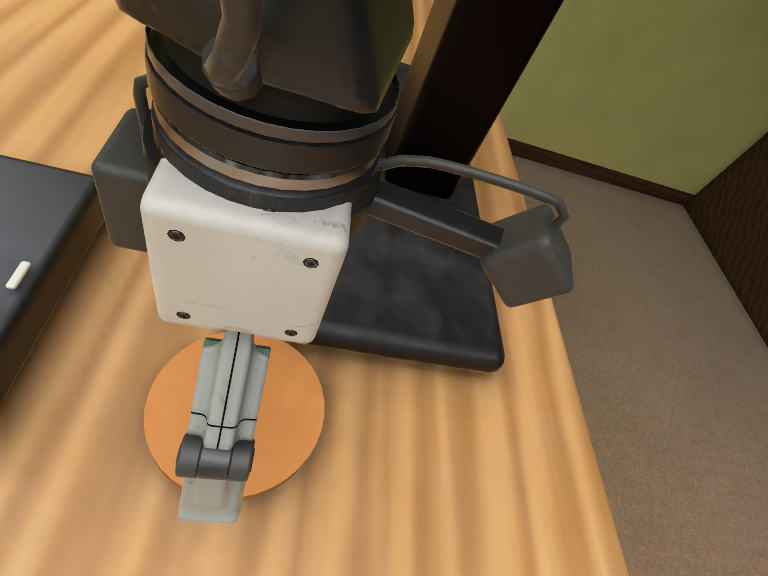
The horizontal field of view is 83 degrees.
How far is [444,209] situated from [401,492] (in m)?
0.248

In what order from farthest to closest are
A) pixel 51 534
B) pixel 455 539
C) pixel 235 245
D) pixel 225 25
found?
pixel 455 539 → pixel 51 534 → pixel 235 245 → pixel 225 25

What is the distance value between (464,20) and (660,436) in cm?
153.1

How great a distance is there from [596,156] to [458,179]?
2057 millimetres

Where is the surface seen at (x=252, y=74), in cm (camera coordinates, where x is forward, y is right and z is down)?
(8.2, -2.5, -4.0)

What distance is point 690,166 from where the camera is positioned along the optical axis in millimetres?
2234

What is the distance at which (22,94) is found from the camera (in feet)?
1.405

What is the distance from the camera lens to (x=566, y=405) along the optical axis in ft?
1.351

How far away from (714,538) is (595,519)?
4.313 feet

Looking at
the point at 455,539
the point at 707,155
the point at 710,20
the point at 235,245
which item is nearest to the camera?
the point at 235,245

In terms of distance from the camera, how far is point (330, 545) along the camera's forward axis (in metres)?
0.286

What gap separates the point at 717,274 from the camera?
2125 mm

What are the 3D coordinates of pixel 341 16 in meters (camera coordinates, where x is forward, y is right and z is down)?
(0.077, -0.008, -0.048)

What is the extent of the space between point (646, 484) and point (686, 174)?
1725 mm

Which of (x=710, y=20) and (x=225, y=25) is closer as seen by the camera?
(x=225, y=25)

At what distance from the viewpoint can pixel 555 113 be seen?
200.5cm

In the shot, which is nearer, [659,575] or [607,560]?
[607,560]

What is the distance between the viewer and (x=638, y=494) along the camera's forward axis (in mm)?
1269

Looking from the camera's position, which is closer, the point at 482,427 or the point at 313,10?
the point at 313,10

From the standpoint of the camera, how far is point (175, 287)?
12.7 cm

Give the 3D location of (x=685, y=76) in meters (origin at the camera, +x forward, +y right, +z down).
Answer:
(1.865, 1.290, -0.905)

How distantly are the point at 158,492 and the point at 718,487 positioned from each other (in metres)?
1.699

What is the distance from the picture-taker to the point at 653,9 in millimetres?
1661
